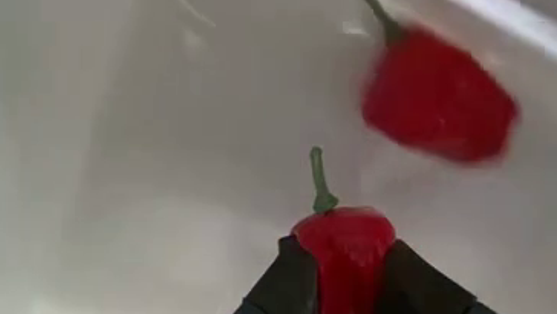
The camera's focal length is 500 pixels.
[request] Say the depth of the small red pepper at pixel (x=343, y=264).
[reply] That's 9.2cm.
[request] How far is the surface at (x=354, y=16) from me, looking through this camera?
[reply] 12.0cm.
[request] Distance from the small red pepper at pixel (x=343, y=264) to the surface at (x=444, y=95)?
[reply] I get 5.4cm.
